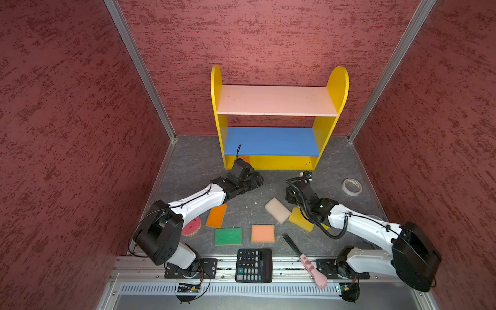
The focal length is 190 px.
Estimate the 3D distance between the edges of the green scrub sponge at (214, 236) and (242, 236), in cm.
12.3
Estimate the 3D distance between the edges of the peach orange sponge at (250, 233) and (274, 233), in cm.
10.6
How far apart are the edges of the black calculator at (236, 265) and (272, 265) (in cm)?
14.3
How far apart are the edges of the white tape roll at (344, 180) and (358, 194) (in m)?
0.09
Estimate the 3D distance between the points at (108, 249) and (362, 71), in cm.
137.4
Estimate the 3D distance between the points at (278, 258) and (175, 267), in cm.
41.8
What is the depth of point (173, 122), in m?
1.19
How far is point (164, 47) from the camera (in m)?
0.85
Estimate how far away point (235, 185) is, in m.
0.67
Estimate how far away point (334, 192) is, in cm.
98.3
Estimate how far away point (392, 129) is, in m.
0.92
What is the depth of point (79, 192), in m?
0.60
